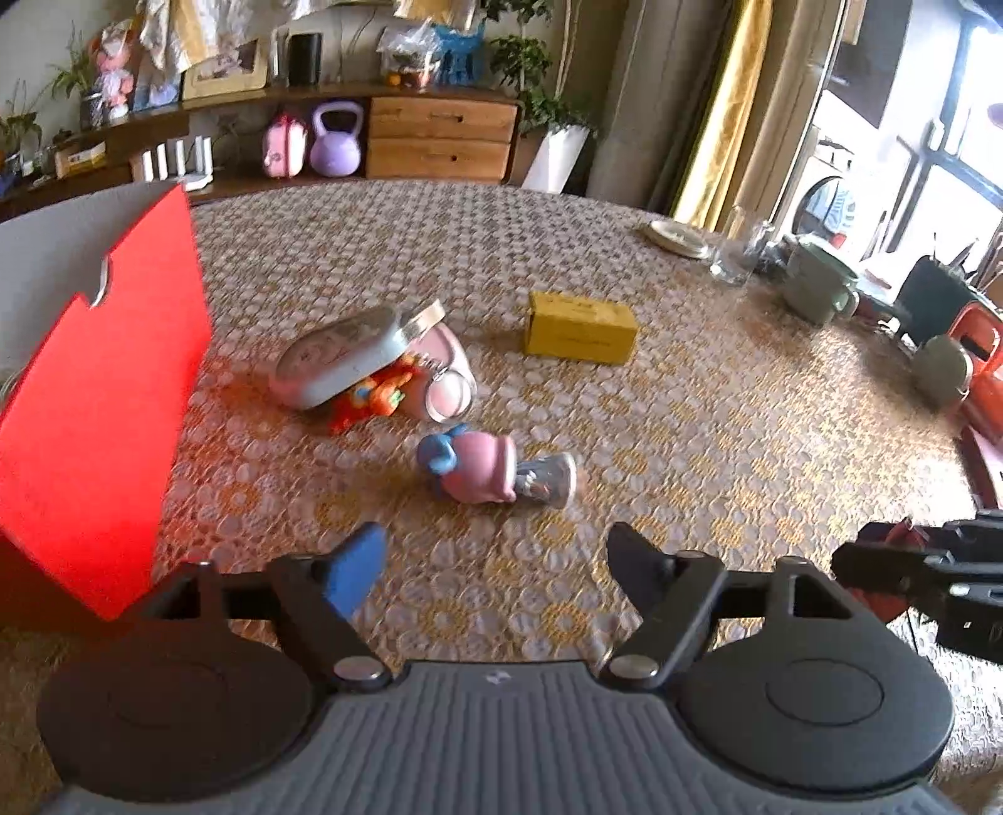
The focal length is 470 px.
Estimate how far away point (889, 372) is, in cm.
41.6
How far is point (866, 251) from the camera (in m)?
1.873
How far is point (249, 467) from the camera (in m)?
0.200
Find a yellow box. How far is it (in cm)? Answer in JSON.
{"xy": [565, 326], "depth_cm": 28.2}
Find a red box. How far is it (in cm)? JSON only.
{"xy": [102, 301], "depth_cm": 12.6}
